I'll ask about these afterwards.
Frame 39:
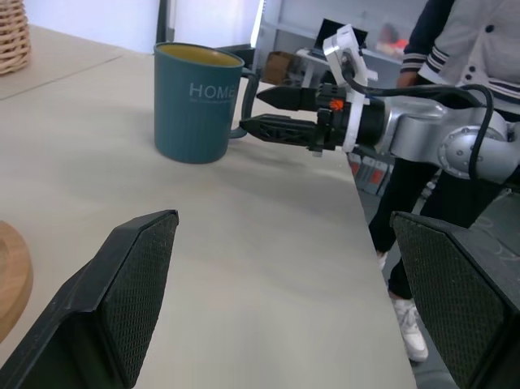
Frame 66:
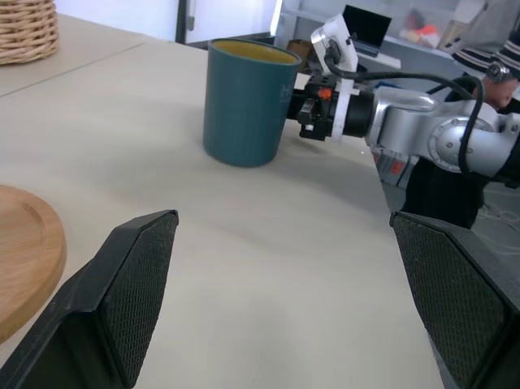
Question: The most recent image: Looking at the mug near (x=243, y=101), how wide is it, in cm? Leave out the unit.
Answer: 7.6

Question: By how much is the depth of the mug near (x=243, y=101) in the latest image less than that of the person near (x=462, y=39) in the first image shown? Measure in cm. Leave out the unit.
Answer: 48.7

